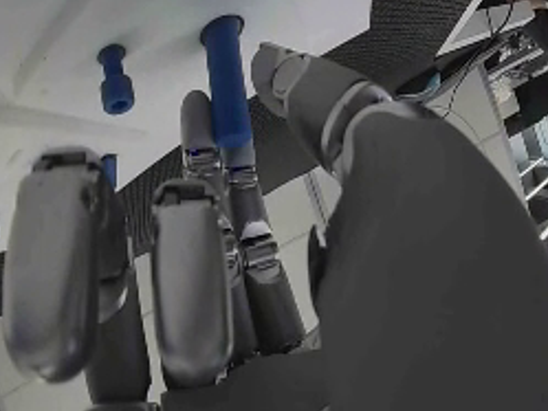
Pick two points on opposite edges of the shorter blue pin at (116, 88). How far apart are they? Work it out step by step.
Physical span ≈ 2.4 cm
Endpoints: (113, 44), (118, 114)
Span in pixels = sqrt((118 - 113)^2 + (114 - 44)^2) = 70 px
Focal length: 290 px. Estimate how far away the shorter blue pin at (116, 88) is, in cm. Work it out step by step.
Distance from the camera = focal length * physical span / span in pixels = 290 * 2.4 / 70 = 9.9 cm
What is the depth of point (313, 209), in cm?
154.5
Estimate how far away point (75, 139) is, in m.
0.135
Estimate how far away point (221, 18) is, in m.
0.122
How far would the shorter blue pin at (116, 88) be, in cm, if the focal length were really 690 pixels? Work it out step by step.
Distance from the camera = focal length * physical span / span in pixels = 690 * 2.4 / 70 = 23.7 cm
